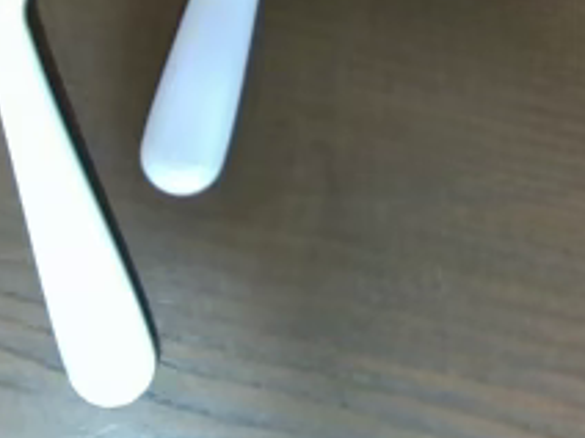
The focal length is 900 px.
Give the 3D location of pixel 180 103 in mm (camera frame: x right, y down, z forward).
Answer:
(-29, -31, 240)

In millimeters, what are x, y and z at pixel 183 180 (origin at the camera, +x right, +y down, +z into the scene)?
(-28, -11, 240)

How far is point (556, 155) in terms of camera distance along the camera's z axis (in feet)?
0.823

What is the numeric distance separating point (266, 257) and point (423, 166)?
0.050m

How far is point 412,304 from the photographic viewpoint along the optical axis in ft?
0.818

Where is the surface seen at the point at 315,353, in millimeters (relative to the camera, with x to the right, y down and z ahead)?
(7, 36, 248)

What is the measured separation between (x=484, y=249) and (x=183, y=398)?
3.58 inches

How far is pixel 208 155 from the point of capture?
241mm

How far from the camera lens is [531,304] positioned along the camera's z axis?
0.824 feet

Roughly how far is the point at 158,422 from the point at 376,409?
0.058 metres

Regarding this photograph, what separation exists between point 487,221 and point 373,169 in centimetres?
3.5

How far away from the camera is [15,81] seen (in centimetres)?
24.0

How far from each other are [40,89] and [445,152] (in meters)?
0.111

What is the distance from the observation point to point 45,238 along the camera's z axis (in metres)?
0.240

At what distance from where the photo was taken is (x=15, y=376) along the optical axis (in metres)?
0.244

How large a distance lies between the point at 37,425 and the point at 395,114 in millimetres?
126

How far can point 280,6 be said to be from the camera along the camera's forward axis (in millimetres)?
246

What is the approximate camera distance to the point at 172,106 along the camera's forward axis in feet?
0.789
